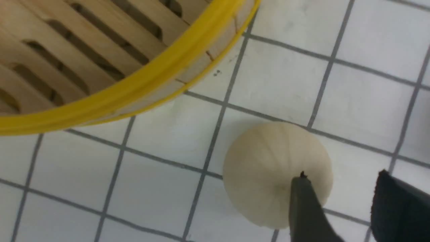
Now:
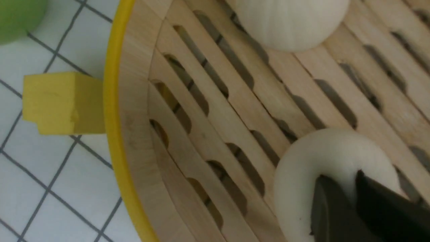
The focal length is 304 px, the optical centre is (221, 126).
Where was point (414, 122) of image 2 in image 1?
out of view
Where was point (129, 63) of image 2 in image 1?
out of view
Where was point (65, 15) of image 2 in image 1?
out of view
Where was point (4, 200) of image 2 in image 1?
out of view
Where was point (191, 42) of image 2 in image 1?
out of view
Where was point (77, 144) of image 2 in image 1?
out of view
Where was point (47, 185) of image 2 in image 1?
out of view
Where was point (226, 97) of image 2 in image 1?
out of view
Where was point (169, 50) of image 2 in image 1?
out of view
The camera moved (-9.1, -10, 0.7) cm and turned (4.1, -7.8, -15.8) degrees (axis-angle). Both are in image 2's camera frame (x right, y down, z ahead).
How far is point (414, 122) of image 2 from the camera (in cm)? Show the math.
Same point in image 1: out of view, so can't triangulate
Estimated depth: about 14.5 cm
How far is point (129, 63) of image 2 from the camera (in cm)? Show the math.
Same point in image 1: out of view, so can't triangulate
Estimated depth: about 15.5 cm
